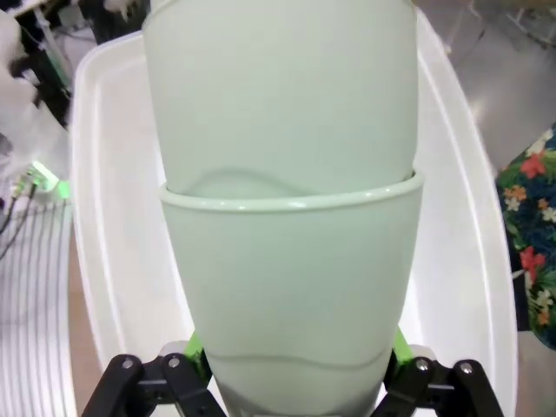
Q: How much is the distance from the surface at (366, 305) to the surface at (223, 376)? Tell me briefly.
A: It comes to 0.051 m.
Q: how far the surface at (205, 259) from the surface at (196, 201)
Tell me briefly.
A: Just about 0.014 m.
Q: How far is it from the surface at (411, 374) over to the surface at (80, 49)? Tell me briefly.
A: My estimate is 2.528 m.
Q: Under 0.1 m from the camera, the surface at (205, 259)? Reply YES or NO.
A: YES
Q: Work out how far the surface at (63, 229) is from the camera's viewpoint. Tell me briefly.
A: 0.560 m.
